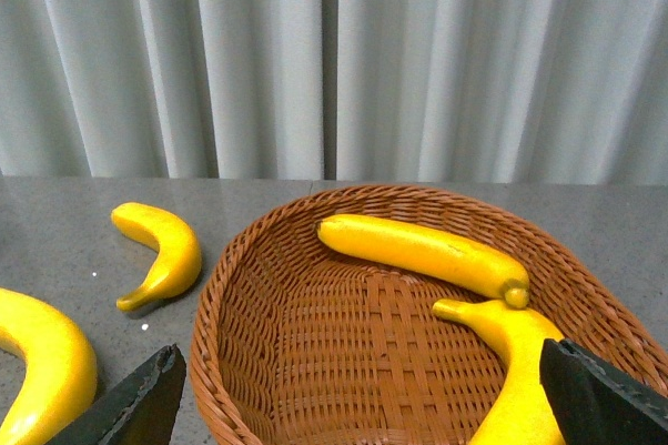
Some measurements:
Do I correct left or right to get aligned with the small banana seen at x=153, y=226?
left
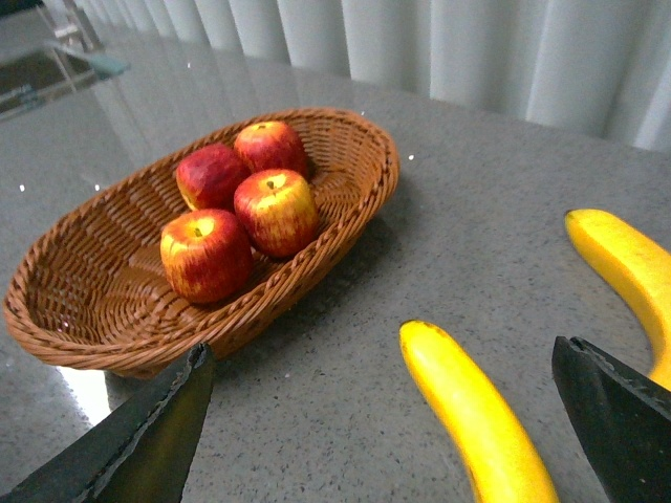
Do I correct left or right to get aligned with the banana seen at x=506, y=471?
right
